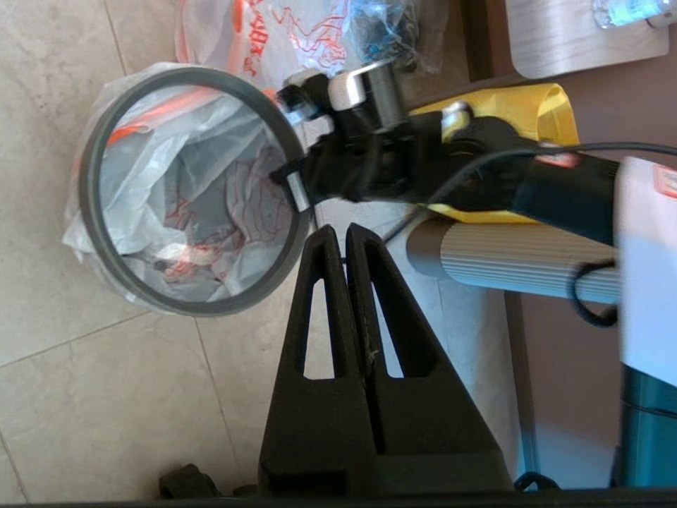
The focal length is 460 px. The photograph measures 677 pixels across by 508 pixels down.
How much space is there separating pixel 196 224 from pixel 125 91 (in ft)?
0.68

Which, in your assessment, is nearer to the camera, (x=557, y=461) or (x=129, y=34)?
(x=129, y=34)

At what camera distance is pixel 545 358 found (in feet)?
4.06

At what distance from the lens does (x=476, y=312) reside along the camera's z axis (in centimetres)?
120.8

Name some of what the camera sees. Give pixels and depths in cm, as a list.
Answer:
- full trash bag [276, 34]: 57.0 cm
- new bag [185, 184]: 55.8 cm

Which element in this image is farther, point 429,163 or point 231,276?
point 231,276

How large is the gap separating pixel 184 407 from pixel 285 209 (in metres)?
0.42

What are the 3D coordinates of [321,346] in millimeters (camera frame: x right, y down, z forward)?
(-36, 190, 941)

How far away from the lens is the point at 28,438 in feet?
2.00

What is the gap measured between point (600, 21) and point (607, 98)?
329mm

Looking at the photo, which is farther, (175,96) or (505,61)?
(505,61)

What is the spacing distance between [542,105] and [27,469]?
0.91 meters

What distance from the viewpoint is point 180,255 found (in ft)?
1.79

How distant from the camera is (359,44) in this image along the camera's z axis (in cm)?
91.3

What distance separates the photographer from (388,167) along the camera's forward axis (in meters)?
0.39

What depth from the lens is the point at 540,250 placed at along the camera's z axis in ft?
2.65

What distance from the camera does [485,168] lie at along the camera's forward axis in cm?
35.4

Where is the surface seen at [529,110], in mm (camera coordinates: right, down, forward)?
(279, -211, 695)
